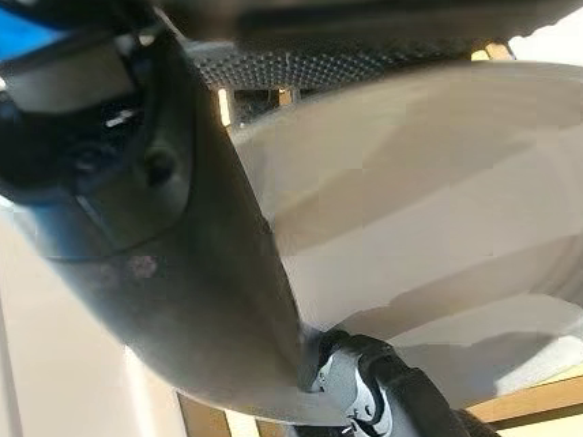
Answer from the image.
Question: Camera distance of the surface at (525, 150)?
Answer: 105 mm

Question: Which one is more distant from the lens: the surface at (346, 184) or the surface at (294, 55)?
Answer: the surface at (346, 184)

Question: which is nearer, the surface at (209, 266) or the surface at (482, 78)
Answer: the surface at (209, 266)

